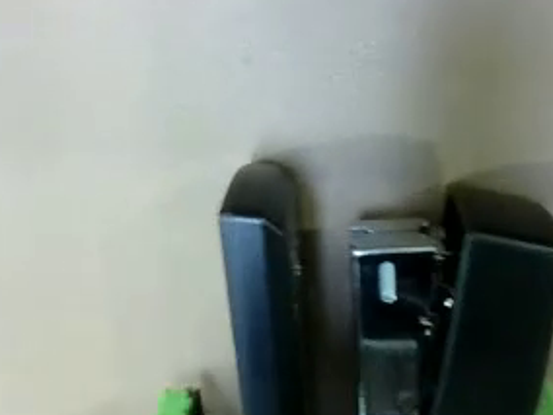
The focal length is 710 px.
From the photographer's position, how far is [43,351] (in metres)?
0.157

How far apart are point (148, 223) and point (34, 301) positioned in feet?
0.116

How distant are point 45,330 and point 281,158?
0.068 meters

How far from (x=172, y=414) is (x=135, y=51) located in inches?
2.83

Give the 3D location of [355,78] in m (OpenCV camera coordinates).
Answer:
(0.014, -0.023, 0.127)

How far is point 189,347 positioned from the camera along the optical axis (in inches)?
5.89

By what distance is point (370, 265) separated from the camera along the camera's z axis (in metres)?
0.118

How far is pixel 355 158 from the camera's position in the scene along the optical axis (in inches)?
5.17

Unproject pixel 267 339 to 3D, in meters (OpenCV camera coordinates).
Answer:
(-0.002, 0.022, 0.117)

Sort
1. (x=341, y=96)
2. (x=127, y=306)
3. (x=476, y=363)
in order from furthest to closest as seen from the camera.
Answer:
(x=127, y=306) > (x=341, y=96) > (x=476, y=363)

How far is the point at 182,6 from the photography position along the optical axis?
5.06 inches

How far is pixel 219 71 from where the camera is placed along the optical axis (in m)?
0.131

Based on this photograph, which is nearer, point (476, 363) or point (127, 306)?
point (476, 363)

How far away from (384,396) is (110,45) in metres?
0.083

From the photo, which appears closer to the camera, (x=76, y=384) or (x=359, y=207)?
(x=359, y=207)

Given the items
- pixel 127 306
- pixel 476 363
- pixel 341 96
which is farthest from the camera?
pixel 127 306

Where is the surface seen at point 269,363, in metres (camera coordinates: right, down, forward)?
(-0.001, 0.026, 0.118)

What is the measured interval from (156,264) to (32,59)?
49 millimetres

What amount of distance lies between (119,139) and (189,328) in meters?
0.042

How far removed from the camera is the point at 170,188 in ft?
0.458

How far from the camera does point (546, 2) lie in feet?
0.382

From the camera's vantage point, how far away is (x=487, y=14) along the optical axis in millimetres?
119
